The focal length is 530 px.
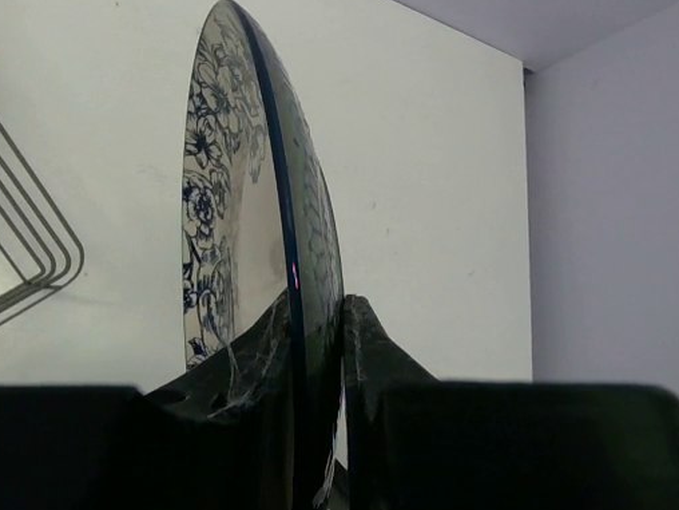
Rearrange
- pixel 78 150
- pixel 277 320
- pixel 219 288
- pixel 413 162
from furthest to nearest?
pixel 413 162 > pixel 78 150 > pixel 219 288 > pixel 277 320

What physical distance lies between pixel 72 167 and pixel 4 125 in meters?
0.063

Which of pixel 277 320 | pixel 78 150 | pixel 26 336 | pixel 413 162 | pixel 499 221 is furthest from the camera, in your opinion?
pixel 499 221

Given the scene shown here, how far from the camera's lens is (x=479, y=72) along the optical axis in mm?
794

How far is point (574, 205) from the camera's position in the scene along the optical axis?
790mm

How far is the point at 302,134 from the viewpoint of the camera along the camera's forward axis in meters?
0.124

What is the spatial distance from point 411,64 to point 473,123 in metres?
0.132

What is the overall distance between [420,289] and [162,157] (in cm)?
34.7

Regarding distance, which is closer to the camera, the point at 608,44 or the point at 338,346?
the point at 338,346

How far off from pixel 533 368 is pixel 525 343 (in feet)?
0.221

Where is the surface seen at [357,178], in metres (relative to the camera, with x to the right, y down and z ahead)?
(0.022, -0.093, 0.639)

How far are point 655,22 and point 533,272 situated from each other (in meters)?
0.395

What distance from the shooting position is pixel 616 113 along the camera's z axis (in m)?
0.748

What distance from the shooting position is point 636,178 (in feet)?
2.336

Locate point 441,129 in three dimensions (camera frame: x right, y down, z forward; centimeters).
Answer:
(14.3, -17.6, 73.2)

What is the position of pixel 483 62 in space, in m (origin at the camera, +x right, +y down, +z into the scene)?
(0.222, -0.298, 0.801)

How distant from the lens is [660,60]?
70.1 cm

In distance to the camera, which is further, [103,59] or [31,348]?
[103,59]

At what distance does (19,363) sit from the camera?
17.15 inches

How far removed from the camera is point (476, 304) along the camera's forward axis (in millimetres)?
721

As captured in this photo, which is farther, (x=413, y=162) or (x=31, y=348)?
(x=413, y=162)

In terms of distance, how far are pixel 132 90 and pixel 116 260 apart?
169 millimetres

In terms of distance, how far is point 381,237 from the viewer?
2.128ft
